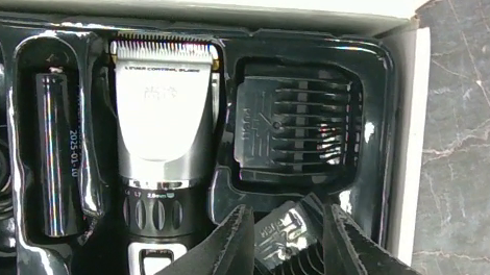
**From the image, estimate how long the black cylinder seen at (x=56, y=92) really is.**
6.6 cm

